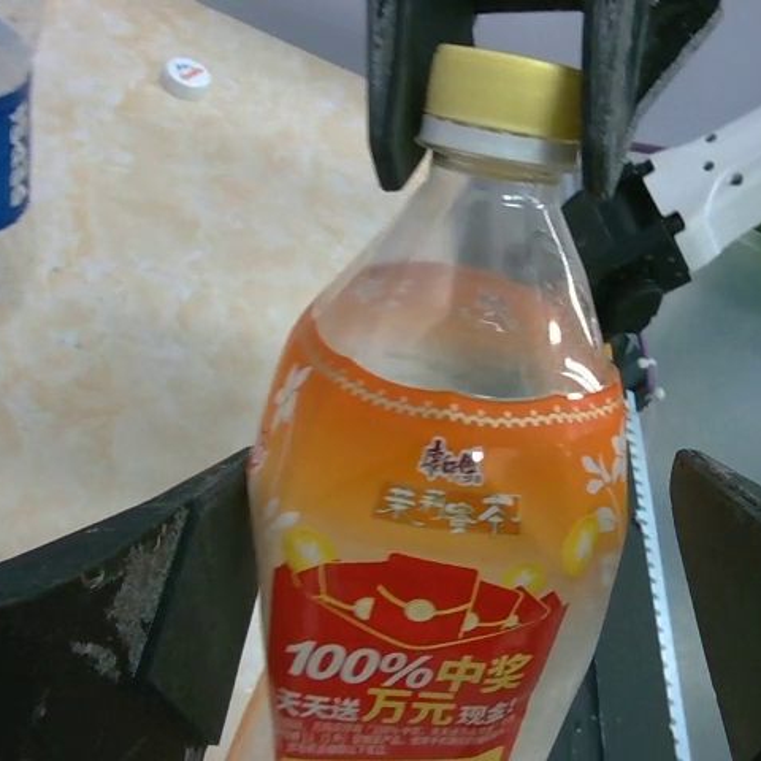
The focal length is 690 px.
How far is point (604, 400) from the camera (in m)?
0.121
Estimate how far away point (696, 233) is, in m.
0.412
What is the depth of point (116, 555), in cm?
8.7
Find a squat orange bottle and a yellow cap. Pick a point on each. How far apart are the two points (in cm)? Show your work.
Squat orange bottle: pixel (436, 468), depth: about 10.0 cm
Yellow cap: pixel (498, 91), depth: about 11.5 cm
Difference across the image: about 6.2 cm
Depth difference = 11.5 - 10.0 = 1.5 cm
Total distance = sqrt(difference across the image^2 + depth difference^2) = sqrt(6.2^2 + 1.5^2) = 6.4 cm
